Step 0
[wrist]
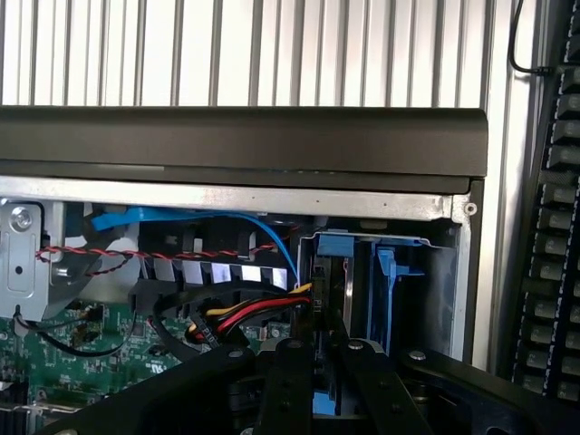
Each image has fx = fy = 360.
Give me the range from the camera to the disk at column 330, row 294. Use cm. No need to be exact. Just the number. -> 17
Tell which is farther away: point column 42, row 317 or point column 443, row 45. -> point column 443, row 45
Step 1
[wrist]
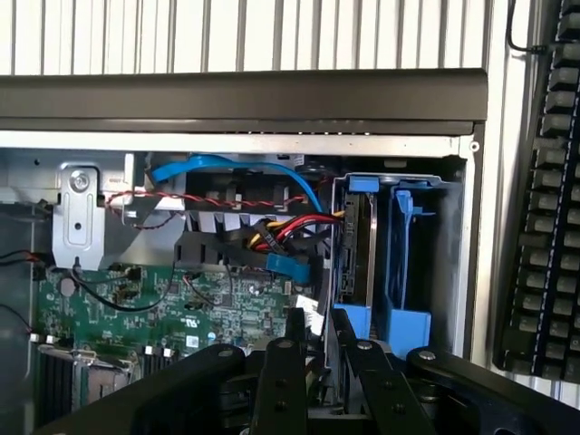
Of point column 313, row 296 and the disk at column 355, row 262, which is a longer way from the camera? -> point column 313, row 296
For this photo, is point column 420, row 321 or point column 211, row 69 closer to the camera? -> point column 420, row 321
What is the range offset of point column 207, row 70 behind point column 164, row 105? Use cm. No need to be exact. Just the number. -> 18
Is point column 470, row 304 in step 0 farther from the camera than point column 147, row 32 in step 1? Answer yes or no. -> No
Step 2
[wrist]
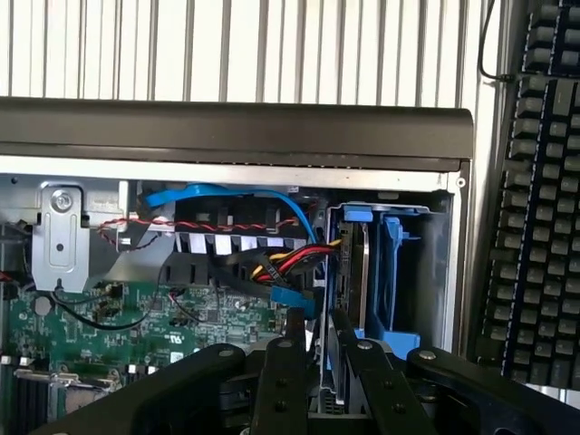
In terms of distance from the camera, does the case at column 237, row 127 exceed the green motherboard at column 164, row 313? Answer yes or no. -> No
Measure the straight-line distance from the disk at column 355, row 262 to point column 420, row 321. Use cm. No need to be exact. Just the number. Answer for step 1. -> 5
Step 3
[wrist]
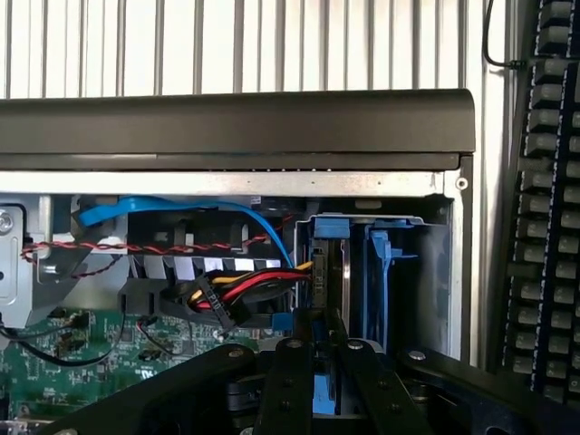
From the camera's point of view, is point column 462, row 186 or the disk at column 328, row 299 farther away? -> disk at column 328, row 299
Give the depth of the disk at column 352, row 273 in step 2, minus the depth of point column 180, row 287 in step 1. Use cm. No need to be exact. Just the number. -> -15
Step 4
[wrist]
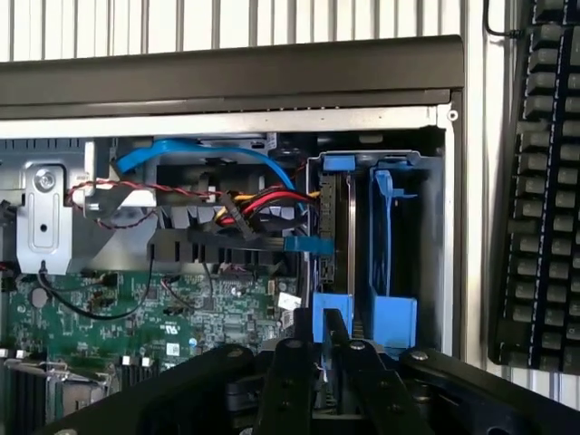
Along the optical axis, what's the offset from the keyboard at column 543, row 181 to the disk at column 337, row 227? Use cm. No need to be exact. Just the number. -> -9
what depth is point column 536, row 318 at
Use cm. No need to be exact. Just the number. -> 29
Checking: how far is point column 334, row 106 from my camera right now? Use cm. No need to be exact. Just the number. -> 18
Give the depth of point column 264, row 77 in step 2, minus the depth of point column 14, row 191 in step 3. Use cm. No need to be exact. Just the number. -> 20
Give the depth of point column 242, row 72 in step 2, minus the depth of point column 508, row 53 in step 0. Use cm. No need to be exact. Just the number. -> 8
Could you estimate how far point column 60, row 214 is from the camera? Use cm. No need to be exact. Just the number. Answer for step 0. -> 18
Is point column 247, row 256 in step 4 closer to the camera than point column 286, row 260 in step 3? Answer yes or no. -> No
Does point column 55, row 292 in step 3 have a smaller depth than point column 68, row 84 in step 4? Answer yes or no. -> No
